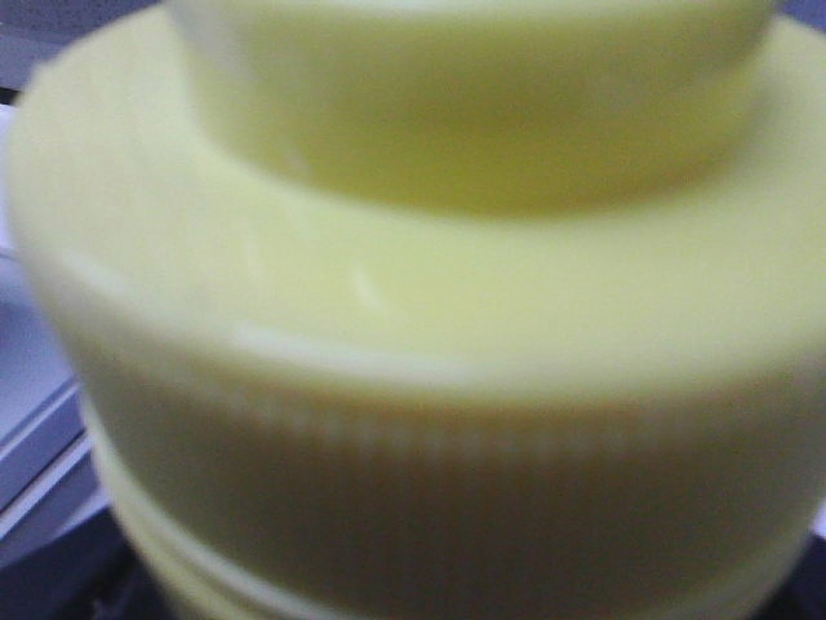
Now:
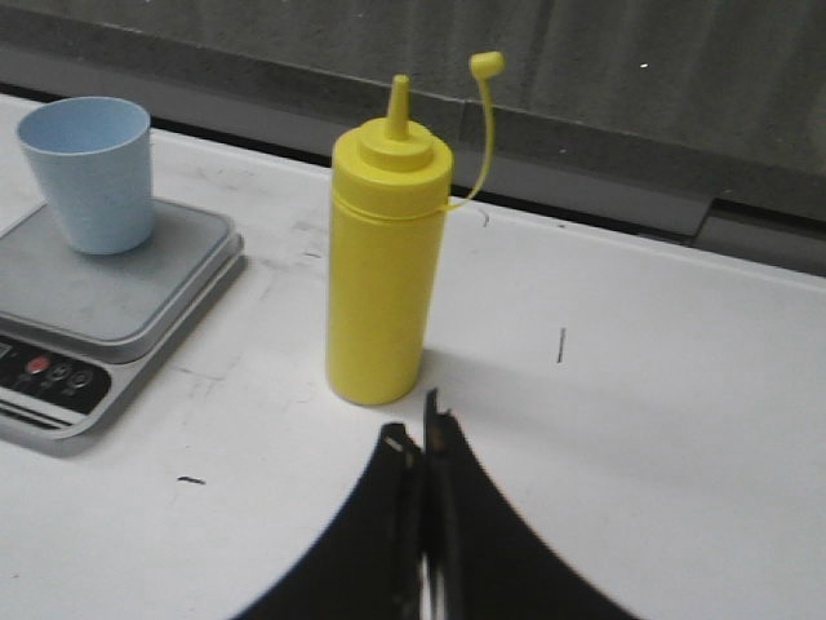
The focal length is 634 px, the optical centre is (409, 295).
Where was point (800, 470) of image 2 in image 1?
out of view
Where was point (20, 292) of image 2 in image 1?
out of view
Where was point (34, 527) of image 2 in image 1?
out of view
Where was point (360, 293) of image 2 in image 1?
out of view
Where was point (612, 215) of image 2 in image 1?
out of view
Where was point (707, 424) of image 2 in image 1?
out of view
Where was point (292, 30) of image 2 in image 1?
out of view
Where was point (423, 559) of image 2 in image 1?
on the gripper
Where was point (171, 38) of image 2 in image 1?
out of view
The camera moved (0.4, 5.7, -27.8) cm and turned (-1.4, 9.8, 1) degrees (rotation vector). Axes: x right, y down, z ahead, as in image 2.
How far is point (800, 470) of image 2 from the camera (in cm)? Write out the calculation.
In image 1: out of view, so can't triangulate
Depth by eye ≈ 40.1 cm
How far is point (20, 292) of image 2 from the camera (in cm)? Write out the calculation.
In image 1: out of view, so can't triangulate
Depth by eye ≈ 40.0 cm
